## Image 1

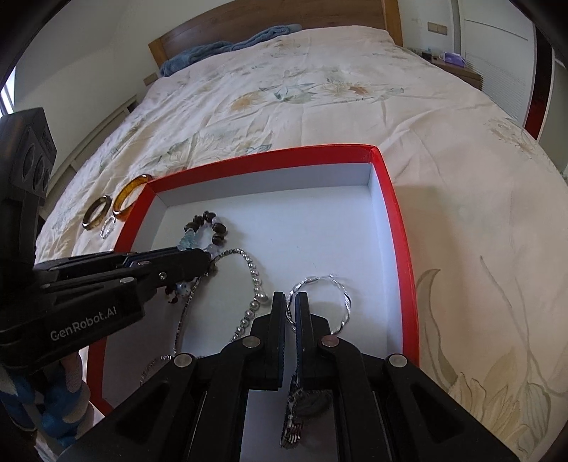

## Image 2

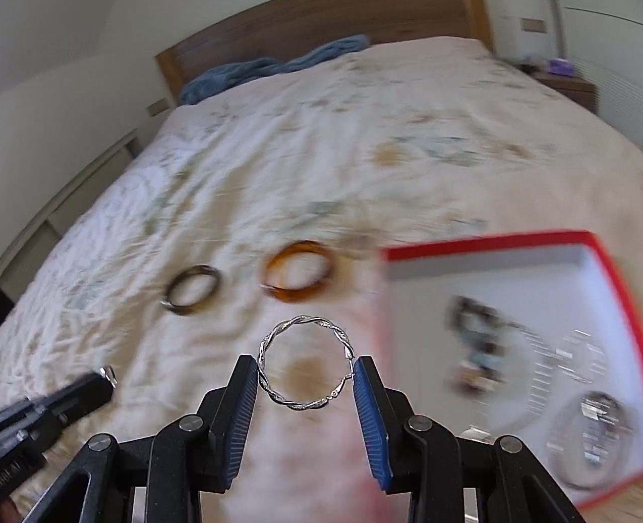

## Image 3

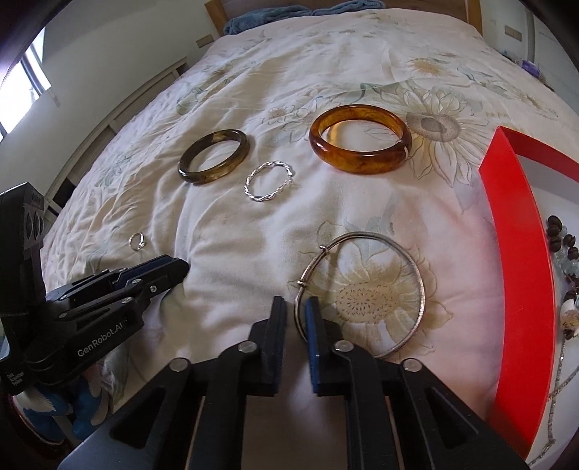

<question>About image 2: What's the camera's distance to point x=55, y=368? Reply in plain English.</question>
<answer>Approximately 301 mm.</answer>
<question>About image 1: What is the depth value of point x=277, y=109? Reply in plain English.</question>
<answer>Around 275 mm.</answer>
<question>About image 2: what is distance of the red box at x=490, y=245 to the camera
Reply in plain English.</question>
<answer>It's about 228 mm away.</answer>
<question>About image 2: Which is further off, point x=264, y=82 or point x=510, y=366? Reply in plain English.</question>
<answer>point x=264, y=82</answer>
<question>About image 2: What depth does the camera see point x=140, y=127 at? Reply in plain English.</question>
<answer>1797 mm or so.</answer>
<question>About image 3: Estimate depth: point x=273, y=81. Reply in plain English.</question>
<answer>Roughly 267 mm from the viewpoint.</answer>
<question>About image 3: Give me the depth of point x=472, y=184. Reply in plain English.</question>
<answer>Close to 109 mm.</answer>
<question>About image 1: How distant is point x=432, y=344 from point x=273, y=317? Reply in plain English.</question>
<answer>Best guess: 90 mm.</answer>
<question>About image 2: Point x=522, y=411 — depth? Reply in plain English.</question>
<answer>About 160 mm from the camera.</answer>
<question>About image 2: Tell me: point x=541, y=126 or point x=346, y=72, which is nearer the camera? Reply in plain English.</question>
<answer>Point x=541, y=126 is nearer.</answer>
